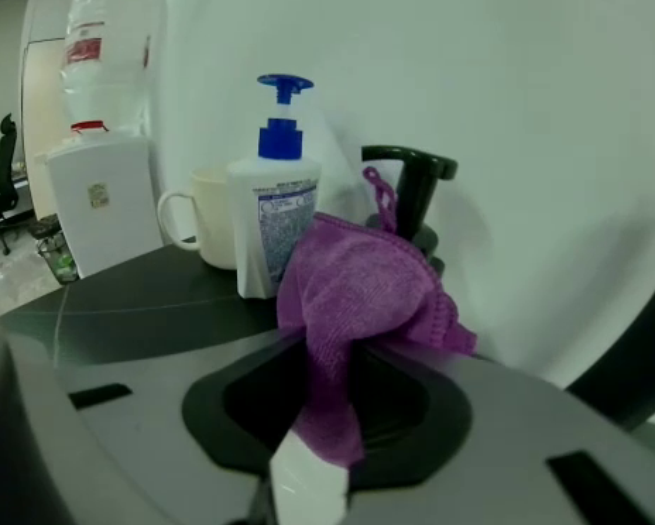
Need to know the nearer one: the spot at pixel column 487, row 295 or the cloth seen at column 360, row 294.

The cloth seen at column 360, row 294

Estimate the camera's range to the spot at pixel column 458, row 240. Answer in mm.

About 138mm

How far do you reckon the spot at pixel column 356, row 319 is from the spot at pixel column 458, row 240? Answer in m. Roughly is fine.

About 0.10m

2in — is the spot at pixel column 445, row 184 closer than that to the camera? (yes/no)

No

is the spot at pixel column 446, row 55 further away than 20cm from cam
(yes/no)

No

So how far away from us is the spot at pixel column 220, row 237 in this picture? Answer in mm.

About 172mm

